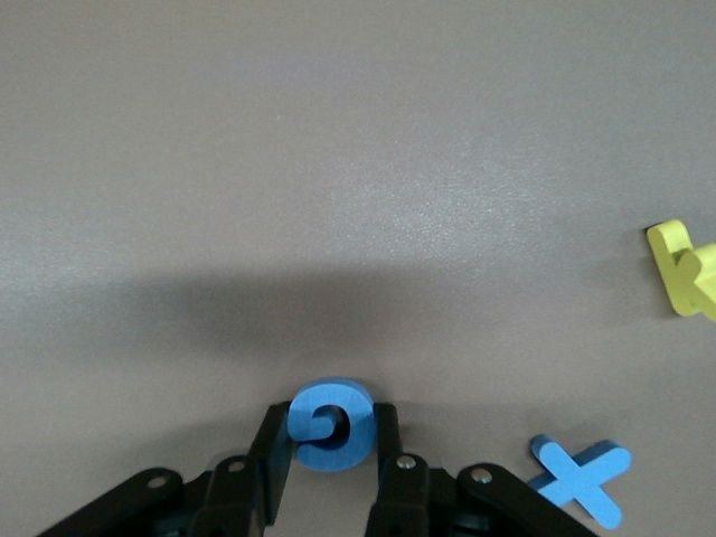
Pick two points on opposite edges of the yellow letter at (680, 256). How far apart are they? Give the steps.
True span ≈ 3.2 cm
Edge pixels: (680, 222), (680, 314)
Span in the image = 314 - 222 = 92 px
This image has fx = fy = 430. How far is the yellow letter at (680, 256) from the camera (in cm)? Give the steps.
Depth = focal length × true span / span in the image = 430 × 3.2 / 92 = 15.0 cm
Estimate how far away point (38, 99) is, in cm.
15.4
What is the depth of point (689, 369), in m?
0.15
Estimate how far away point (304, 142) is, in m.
0.15
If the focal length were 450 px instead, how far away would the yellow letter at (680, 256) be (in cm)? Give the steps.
Depth = focal length × true span / span in the image = 450 × 3.2 / 92 = 15.7 cm
